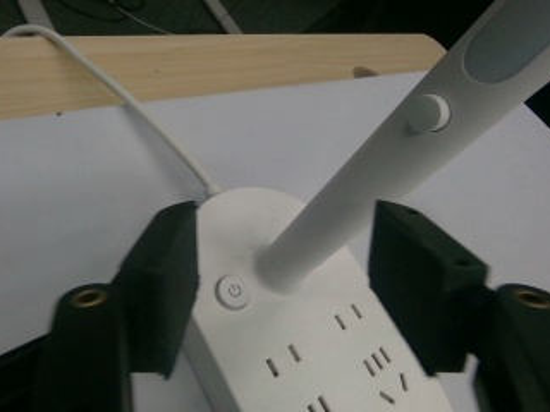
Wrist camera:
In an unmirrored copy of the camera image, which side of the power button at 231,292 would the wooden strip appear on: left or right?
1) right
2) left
2

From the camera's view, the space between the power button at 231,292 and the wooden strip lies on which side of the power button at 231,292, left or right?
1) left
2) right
1

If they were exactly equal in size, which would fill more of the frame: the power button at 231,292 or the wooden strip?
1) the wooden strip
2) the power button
2

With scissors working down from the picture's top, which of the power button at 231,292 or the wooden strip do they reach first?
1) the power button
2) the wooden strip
2

